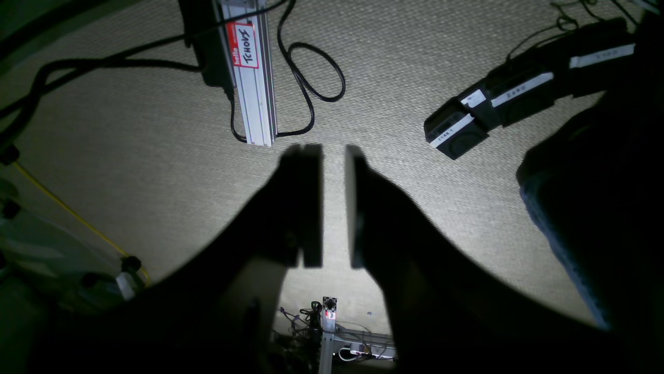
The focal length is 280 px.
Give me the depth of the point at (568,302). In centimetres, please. 114.9 centimetres
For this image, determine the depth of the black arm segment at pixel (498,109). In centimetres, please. 57.7 centimetres
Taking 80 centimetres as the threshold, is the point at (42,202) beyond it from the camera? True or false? True
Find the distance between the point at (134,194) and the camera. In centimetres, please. 95.1 centimetres
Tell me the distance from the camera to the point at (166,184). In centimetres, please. 90.3 centimetres
